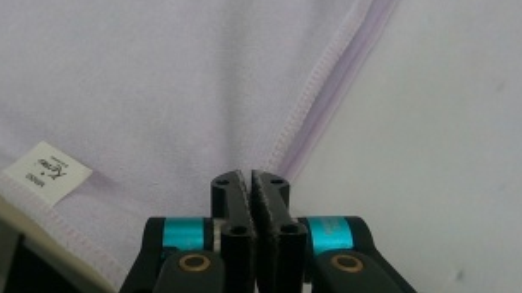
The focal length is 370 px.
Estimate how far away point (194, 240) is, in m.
0.084
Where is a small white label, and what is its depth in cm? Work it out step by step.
Pixel: (48, 173)
Edges: (33, 192), (62, 150)
Size in pixels = √((62 - 33)² + (192 - 150)²) = 51 px
True size ≈ 2.4 cm
Distance = focal length × true size / size in pixels = 370 × 2.4 / 51 = 17.4 cm
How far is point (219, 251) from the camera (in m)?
0.084
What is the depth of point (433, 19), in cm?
16.4
